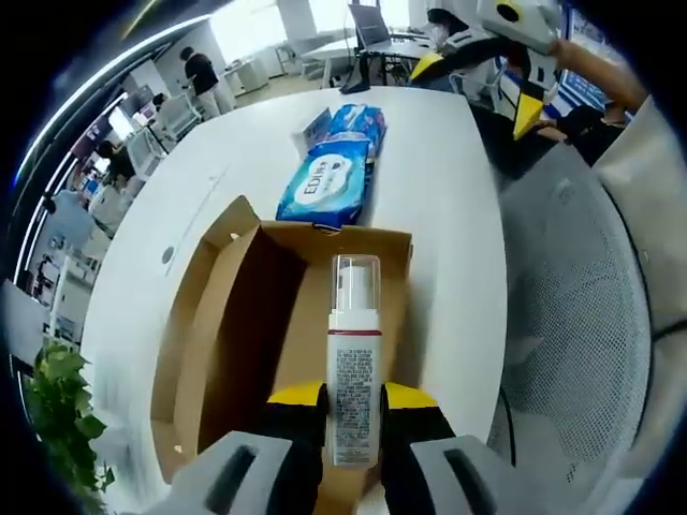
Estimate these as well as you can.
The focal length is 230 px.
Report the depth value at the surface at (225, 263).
0.246 metres

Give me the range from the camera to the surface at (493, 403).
0.193 metres

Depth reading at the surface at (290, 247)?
0.246 metres

